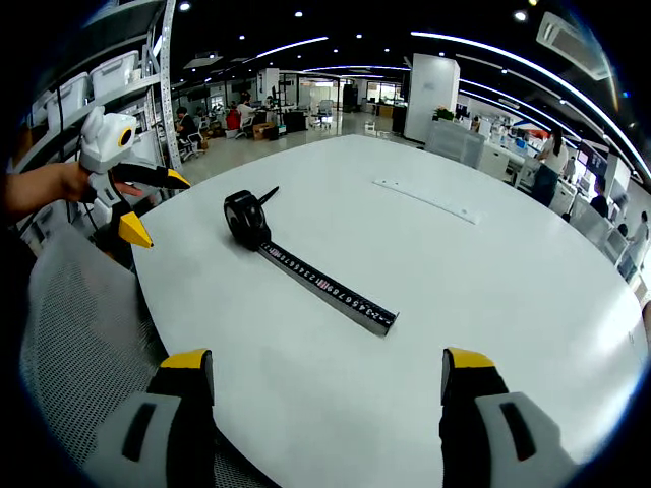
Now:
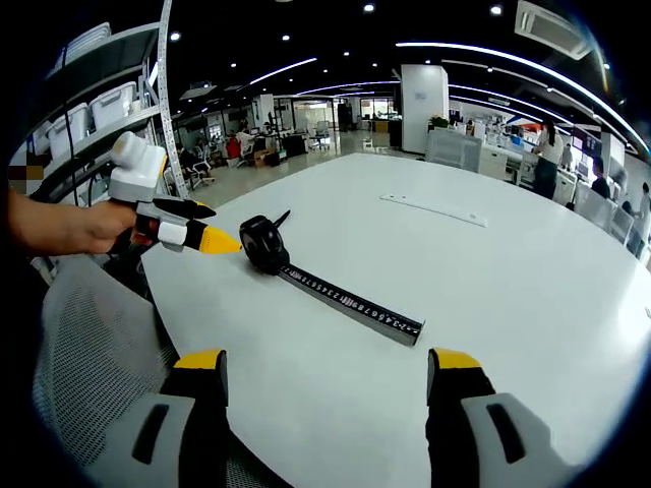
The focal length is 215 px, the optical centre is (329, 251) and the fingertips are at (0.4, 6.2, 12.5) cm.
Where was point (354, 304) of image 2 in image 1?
[329, 288]
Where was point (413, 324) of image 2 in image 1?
[386, 314]
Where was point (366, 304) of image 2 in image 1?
[341, 289]
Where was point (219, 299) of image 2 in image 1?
[200, 273]
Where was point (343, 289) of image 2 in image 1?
[319, 271]
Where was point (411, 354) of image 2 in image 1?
[383, 344]
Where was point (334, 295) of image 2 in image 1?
[310, 276]
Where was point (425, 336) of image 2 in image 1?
[397, 327]
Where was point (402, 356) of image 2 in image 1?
[374, 346]
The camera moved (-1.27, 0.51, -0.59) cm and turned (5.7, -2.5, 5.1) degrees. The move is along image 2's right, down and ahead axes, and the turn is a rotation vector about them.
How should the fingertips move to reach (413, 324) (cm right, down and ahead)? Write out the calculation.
Match in image 1: (386, 314)
Lens distortion: too large to triangulate
Depth: about 22.9 cm
Right of the camera: about 9.9 cm
Down from the camera: about 8.6 cm
From the fingertips = (right, down, depth) - fingertips = (9.9, 8.6, 22.9) - (0.4, 6.2, 12.5) = (9.5, 2.4, 10.4) cm
Is that point where the fingertips would close? no
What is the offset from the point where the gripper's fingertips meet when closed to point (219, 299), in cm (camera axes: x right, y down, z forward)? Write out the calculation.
Match in image 1: (200, 273)
Lens distortion: too large to triangulate
Depth: about 30.5 cm
Right of the camera: about -17.5 cm
Down from the camera: about 7.7 cm
From the fingertips = (right, down, depth) - fingertips = (-17.5, 7.7, 30.5) - (0.4, 6.2, 12.5) = (-17.9, 1.5, 18.0) cm
Is that point where the fingertips would close? no
